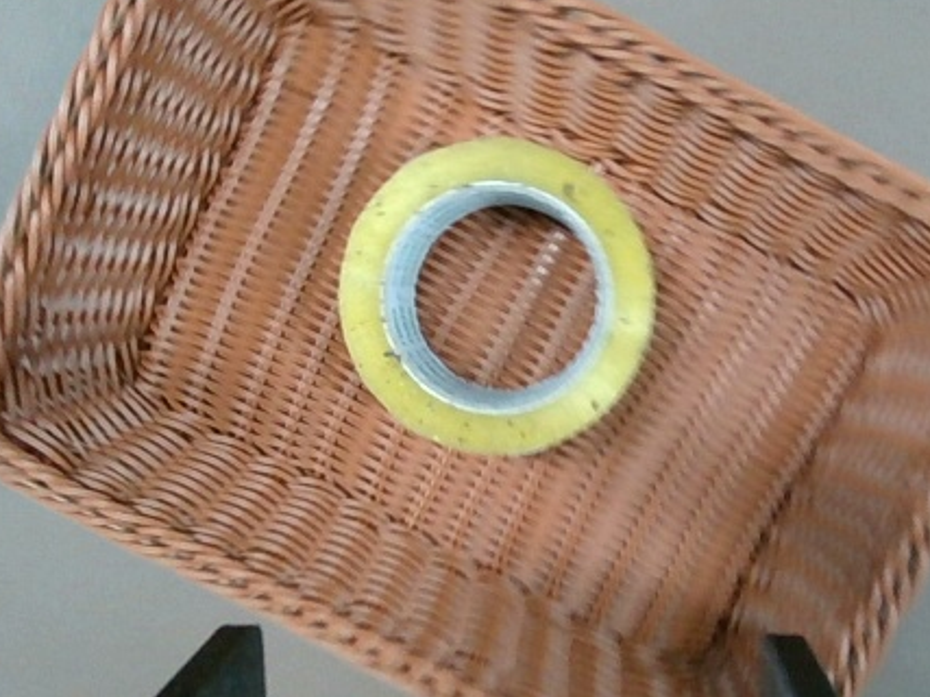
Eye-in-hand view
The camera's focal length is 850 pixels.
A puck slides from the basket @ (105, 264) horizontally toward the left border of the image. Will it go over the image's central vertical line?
No.
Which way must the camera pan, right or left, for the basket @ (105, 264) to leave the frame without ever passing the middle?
Right.
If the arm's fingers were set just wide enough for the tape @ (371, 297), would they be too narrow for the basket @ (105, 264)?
Yes.
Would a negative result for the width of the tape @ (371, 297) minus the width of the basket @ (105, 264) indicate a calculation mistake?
No.
